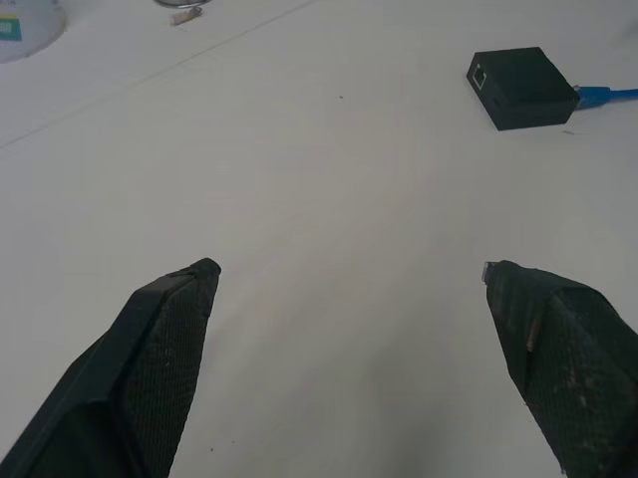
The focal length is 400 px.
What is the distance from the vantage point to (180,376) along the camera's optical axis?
76mm

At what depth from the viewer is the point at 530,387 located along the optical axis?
0.079 meters

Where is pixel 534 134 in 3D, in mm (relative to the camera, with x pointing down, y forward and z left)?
(-64, 235, -130)

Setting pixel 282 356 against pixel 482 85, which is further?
pixel 482 85

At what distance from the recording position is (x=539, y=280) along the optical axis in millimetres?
79

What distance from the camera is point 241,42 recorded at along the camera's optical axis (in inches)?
11.58

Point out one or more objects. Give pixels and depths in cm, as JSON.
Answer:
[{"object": "box", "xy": [520, 86], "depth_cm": 23.2}]

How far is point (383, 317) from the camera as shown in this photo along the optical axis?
0.158 metres

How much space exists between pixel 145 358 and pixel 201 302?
0.028 metres

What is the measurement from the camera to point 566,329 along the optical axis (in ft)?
0.221

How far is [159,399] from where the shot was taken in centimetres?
6.7

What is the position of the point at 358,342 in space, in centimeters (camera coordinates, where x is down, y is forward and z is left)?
(3.9, 15.3, -1.5)

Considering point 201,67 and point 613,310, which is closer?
point 613,310

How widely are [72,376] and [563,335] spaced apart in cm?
8.1

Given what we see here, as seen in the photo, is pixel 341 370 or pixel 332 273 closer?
pixel 341 370

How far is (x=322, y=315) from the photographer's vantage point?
0.532 ft

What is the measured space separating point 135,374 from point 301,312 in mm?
105

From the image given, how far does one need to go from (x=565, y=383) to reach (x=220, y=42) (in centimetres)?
30.8
